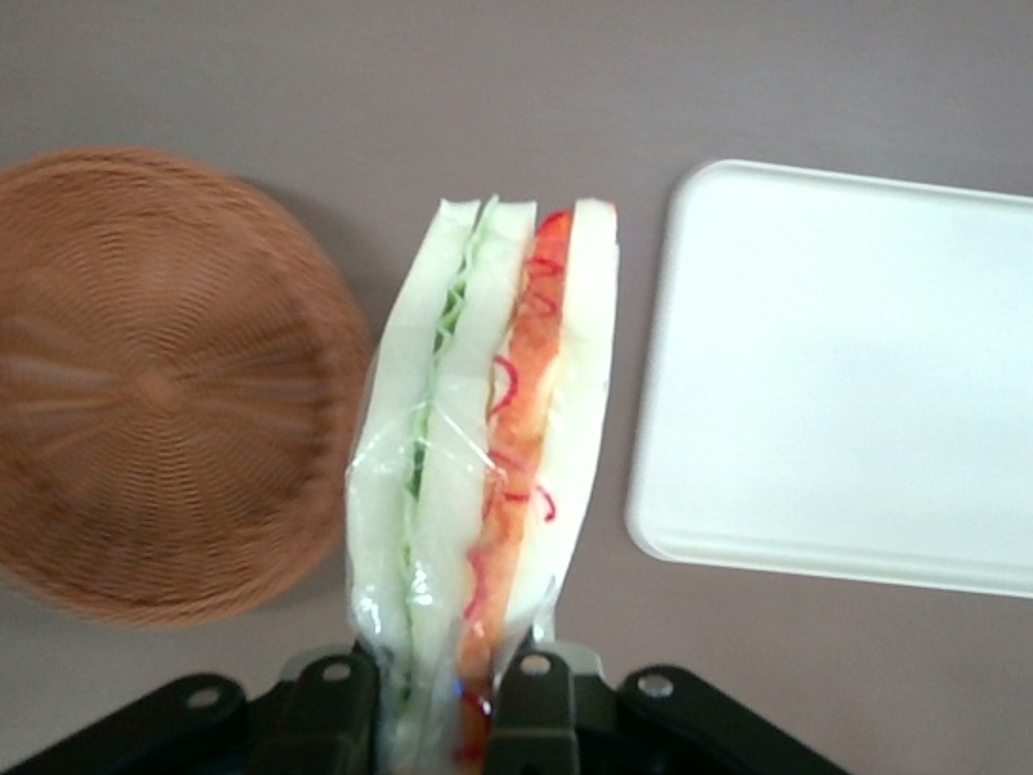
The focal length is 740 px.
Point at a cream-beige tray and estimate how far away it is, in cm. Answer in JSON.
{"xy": [901, 379], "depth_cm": 48.2}
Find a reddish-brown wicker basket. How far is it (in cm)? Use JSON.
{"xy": [122, 379], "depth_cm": 47.9}
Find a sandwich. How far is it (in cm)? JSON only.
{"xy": [484, 451], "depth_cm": 12.7}
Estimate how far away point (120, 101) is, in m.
0.45
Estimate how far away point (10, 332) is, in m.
0.47
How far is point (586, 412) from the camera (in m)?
0.13
